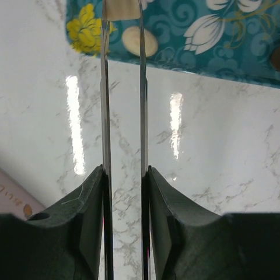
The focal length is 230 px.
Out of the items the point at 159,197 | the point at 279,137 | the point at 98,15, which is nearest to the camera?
the point at 159,197

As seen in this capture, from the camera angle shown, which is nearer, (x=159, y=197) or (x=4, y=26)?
(x=159, y=197)

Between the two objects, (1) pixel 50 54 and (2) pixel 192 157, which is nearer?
(1) pixel 50 54

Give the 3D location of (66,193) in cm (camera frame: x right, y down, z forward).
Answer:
(-10.2, 7.4, 31.0)

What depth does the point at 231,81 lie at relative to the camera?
0.250 meters

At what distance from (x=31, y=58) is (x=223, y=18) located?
20.9cm

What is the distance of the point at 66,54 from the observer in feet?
0.820

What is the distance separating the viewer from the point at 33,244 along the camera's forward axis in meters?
0.040

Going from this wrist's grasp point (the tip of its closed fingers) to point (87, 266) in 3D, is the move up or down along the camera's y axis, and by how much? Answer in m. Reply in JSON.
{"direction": "down", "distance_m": 0.020}

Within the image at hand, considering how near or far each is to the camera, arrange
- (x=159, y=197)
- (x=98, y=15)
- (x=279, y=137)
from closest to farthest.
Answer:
(x=159, y=197) < (x=98, y=15) < (x=279, y=137)

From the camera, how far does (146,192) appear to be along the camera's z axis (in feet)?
0.426

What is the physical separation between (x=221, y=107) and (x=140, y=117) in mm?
91

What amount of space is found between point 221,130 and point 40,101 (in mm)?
218

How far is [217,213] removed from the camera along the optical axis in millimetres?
306

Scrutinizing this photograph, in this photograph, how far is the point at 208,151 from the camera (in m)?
0.278

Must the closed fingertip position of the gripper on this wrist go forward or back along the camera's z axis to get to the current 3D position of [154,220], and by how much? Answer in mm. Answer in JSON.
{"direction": "back", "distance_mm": 51}

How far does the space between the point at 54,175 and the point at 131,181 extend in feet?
0.342

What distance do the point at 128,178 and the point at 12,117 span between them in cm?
16.7

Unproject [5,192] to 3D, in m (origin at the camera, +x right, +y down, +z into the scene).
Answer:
(-0.175, 0.068, 0.287)

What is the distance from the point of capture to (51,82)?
0.261m

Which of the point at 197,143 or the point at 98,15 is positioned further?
the point at 197,143

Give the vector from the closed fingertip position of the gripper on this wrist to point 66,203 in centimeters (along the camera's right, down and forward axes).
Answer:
(-1.9, 0.4, -6.2)

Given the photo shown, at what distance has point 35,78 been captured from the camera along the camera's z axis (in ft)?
0.853

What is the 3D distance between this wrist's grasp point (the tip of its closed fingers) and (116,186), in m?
0.160

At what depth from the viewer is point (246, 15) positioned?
225 millimetres

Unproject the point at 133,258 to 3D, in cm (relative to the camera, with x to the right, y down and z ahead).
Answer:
(-0.9, 17.9, 34.2)

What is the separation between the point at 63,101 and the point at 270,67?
229 mm
